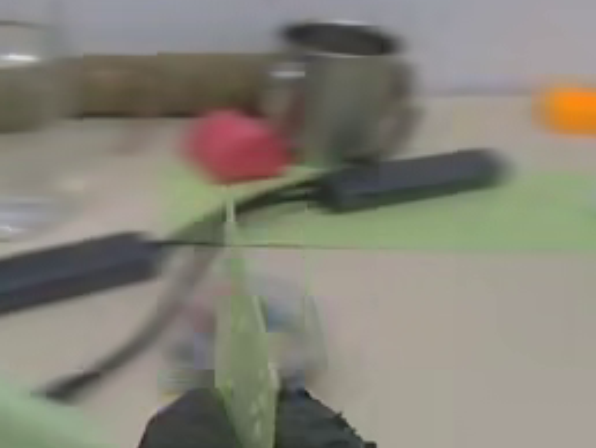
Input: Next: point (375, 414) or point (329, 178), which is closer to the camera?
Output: point (375, 414)
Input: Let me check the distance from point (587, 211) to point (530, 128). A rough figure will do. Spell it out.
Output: fourteen centimetres
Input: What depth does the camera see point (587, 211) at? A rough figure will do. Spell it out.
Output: fifty-eight centimetres
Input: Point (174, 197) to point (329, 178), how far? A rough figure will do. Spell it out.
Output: nine centimetres
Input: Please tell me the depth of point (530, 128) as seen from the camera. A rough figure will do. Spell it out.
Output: seventy centimetres
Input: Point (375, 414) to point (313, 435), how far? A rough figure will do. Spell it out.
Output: thirty-one centimetres
